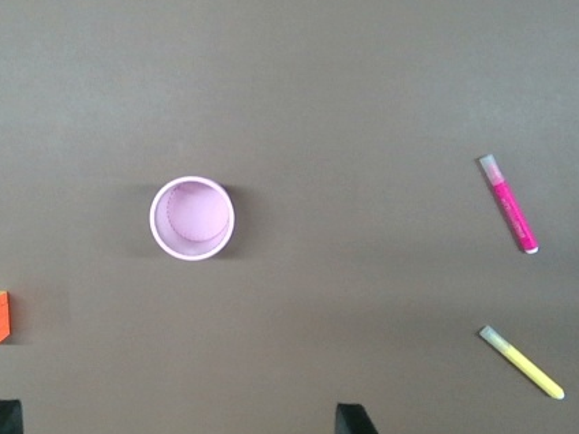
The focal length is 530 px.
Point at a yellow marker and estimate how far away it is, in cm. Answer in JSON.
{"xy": [489, 333], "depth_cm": 65.7}
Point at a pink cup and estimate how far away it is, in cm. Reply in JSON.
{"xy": [191, 209], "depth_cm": 65.5}
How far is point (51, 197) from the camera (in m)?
0.668
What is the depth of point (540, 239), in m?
0.645
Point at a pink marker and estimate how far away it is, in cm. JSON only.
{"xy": [504, 195], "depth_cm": 63.2}
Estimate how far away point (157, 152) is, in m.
0.654
